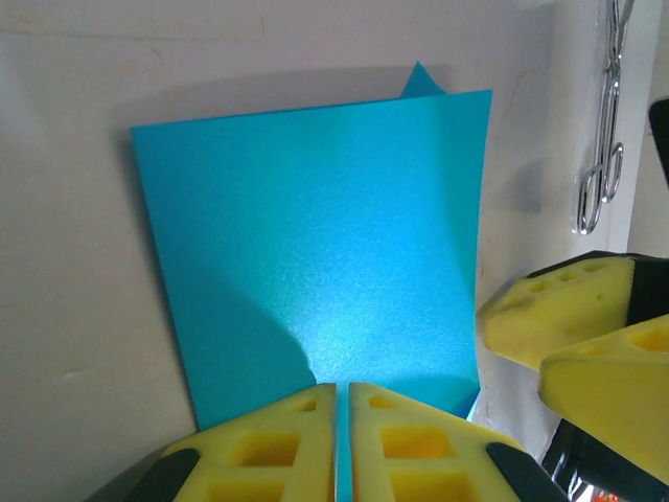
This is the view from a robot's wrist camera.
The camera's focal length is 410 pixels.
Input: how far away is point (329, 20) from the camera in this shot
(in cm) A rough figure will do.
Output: Roughly 8 cm
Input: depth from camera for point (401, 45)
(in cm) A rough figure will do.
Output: Roughly 10 cm
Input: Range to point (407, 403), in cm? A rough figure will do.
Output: Roughly 8 cm
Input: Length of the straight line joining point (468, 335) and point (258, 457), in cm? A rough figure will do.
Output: Roughly 9 cm
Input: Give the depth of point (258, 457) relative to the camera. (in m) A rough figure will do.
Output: Roughly 0.07 m
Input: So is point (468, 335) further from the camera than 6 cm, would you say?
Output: Yes
